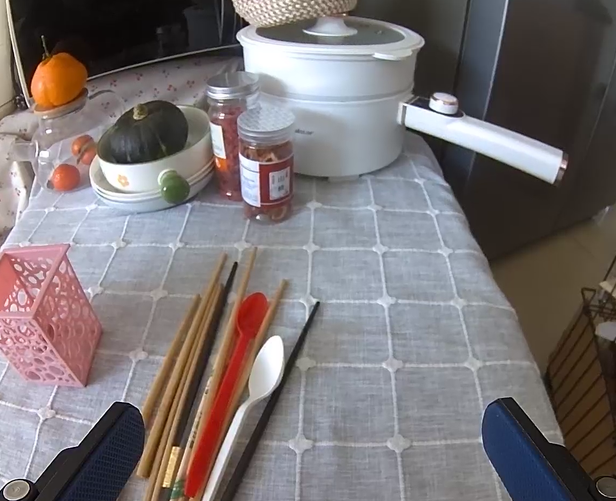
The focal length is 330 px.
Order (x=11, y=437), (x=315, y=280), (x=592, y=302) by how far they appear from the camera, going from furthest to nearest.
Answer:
(x=592, y=302)
(x=315, y=280)
(x=11, y=437)

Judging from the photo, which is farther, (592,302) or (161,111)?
(592,302)

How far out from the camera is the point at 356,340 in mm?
330

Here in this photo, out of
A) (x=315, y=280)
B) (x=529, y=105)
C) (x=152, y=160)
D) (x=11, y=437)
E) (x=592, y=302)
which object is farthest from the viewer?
(x=529, y=105)

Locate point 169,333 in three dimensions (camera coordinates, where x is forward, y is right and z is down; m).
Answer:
(0.330, -0.125, 0.073)

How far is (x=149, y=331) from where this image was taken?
12.96 inches

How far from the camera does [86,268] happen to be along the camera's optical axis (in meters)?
0.382

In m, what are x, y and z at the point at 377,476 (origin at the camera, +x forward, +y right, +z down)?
(0.237, 0.049, 0.157)

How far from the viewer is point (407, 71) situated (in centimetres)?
43.5

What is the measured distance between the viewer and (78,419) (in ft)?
0.843

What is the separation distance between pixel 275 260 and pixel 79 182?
337 mm

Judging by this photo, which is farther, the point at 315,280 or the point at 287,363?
the point at 315,280

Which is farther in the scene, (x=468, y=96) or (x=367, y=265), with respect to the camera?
(x=468, y=96)

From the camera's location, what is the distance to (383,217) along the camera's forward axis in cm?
45.7

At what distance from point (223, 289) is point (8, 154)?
0.497 meters

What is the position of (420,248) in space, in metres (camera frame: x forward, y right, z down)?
(0.418, 0.124, -0.003)

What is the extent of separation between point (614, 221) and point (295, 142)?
4.324ft

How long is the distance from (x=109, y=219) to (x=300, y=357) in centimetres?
29.9

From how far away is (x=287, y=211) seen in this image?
0.449m

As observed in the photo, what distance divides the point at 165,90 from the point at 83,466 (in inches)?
27.73

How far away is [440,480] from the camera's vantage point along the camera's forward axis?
0.758 feet

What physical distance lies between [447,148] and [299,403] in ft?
1.709

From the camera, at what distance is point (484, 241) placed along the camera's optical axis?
30.43 inches
